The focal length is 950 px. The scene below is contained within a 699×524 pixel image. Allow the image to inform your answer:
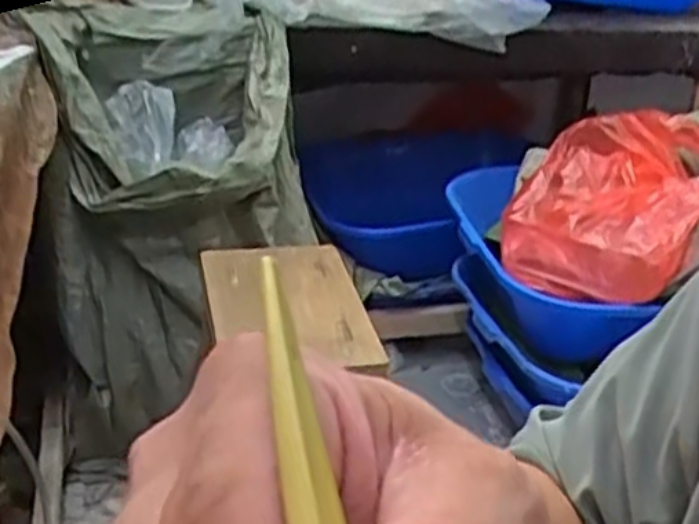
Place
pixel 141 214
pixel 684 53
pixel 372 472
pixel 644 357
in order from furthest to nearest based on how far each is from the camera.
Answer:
pixel 684 53
pixel 141 214
pixel 644 357
pixel 372 472

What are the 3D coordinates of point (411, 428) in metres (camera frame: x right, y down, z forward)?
(0.011, 0.030, 0.172)

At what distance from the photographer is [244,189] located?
1.338 metres

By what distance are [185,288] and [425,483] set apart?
131.2 centimetres

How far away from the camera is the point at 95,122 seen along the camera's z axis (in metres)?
1.466

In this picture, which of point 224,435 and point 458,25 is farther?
point 458,25

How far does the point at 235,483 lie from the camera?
0.129 meters

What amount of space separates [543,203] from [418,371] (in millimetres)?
481

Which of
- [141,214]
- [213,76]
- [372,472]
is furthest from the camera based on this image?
[213,76]

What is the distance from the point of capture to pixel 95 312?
1.432 metres

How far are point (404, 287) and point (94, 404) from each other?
0.610 metres

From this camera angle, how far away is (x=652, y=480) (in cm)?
32.0

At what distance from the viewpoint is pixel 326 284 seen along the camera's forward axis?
1226 mm

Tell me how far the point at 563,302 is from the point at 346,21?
0.609m

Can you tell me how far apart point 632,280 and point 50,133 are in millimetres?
819

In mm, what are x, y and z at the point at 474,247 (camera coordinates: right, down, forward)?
(197, -23, 1496)

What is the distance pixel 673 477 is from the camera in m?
0.313

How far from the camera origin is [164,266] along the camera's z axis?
142.1 cm

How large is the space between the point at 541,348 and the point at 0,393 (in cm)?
93.2

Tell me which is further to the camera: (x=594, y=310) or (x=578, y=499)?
(x=594, y=310)

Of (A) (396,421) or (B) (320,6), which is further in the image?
(B) (320,6)

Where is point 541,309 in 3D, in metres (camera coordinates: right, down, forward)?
(0.294, 0.073, 1.457)

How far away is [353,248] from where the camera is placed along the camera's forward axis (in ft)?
5.810
